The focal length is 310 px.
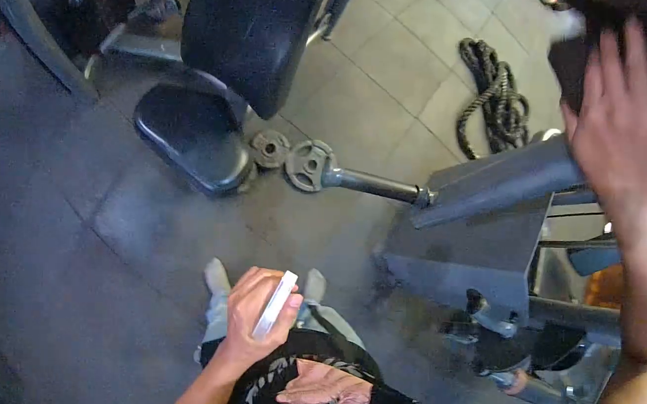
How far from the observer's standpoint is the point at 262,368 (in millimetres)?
377

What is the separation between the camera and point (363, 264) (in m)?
1.409

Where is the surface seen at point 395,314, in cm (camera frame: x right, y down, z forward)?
(32.3, 53.0, 132.5)

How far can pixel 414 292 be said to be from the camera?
1243 mm

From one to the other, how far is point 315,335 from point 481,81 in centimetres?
178.6

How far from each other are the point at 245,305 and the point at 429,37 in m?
1.843

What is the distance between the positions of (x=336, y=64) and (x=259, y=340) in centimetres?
147.9

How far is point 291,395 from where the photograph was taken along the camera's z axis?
0.300 metres

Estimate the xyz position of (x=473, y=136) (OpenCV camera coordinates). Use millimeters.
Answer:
(891, -401, 1636)

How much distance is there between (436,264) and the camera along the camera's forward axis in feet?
3.462

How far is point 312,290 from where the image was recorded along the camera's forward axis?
128.8 cm

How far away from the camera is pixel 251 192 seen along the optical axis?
50.46 inches

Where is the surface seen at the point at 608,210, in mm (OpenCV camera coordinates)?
(236, 7, 171)

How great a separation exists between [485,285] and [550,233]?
105.2cm

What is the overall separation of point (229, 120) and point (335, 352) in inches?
26.30

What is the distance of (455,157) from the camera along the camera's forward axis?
157.3cm

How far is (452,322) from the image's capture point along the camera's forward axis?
3.288 ft
